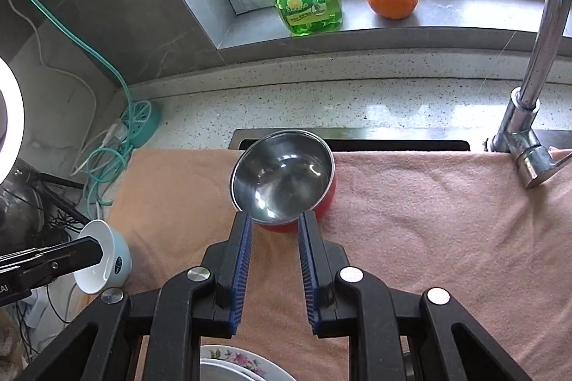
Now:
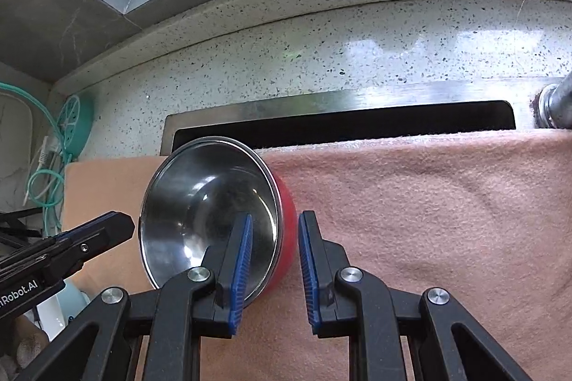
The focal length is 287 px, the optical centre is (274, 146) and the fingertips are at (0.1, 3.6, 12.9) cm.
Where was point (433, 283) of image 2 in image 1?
[412, 230]
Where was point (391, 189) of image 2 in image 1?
[388, 176]
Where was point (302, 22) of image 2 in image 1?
[343, 84]
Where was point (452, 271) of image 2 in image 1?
[424, 223]
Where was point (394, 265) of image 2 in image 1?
[389, 218]
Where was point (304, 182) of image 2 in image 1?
[338, 170]
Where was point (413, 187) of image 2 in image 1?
[402, 176]
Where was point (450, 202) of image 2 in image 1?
[423, 185]
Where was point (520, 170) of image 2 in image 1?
[467, 171]
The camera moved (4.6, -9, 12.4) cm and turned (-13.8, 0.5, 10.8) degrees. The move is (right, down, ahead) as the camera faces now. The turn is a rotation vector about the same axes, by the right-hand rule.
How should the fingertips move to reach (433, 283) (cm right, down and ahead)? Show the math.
Match in image 1: (412, 230)
Lens distortion: too large to triangulate
Depth ≈ 14.1 cm
Right of the camera ≈ 9.7 cm
Down from the camera ≈ 8.4 cm
Offset = (right, down, depth) − fingertips = (9.7, 8.4, 14.1) − (0.1, 3.6, 12.9) = (9.6, 4.8, 1.2) cm
If I closed now, would that point be between the fingertips? no
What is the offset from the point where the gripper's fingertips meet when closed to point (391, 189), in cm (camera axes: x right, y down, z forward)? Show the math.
Match in image 1: (388, 176)
Lens distortion: small
Without the rotation = (388, 176) rotated by (13.8, -0.5, -10.8) degrees = (384, 85)
Parallax in y = 85 − 189 = -104 px
Pixels from centre = 85 − 146 = -61 px
Depth = (focal length × move down − pixels from centre × move ahead) ÷ parallax = (287 × (-9) − (-61) × 12.4) ÷ (-104) = (-2583 − (-756.4)) ÷ (-104) = -1826.6 ÷ (-104) = 17.6 cm
Right of the camera ≈ 7.6 cm
Down from the camera ≈ 2.8 cm
Offset = (right, down, depth) − fingertips = (7.6, 2.8, 17.6) − (0.1, 3.6, 12.9) = (7.5, -0.8, 4.7) cm
If I closed now, would that point be between the fingertips? no
